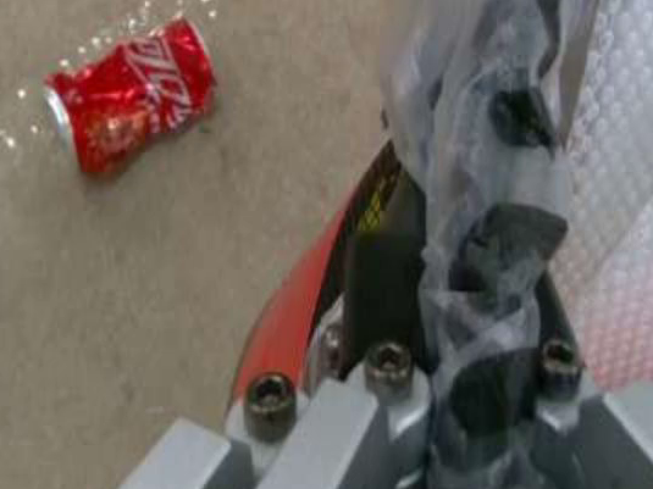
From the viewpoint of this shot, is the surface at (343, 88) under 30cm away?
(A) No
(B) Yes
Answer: (A) No
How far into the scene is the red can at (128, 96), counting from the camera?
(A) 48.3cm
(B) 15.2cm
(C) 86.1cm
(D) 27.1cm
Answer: (A) 48.3cm
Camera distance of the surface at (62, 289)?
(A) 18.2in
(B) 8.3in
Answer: (A) 18.2in
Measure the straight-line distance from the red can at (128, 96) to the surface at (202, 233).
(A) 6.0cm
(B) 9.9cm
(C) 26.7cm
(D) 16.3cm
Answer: (B) 9.9cm
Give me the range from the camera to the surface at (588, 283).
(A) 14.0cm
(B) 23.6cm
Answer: (A) 14.0cm
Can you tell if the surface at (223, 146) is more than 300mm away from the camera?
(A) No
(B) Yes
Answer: (B) Yes
